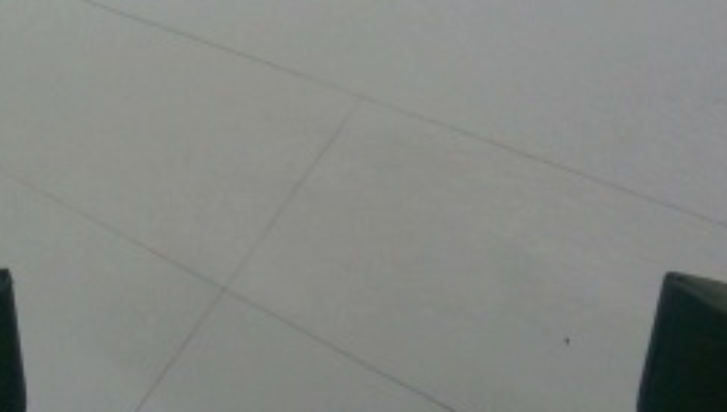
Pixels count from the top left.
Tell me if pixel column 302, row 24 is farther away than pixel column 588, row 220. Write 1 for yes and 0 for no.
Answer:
1
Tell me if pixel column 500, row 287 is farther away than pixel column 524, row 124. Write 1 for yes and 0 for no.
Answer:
0
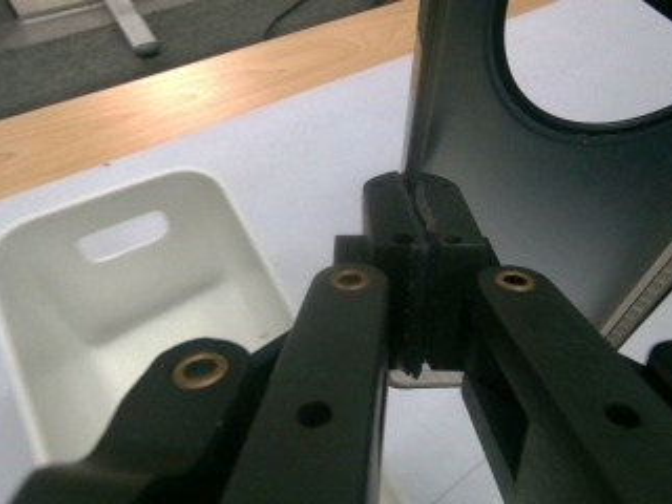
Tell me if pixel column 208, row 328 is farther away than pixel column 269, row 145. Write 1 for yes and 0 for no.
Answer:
0
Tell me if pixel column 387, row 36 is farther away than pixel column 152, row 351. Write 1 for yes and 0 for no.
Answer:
1
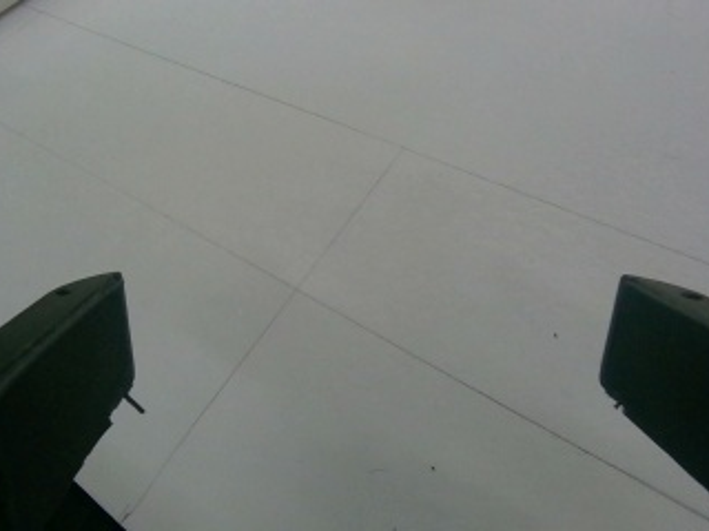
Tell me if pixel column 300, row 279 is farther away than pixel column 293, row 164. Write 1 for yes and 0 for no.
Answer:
0
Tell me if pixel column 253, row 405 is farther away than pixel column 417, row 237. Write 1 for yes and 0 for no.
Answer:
0
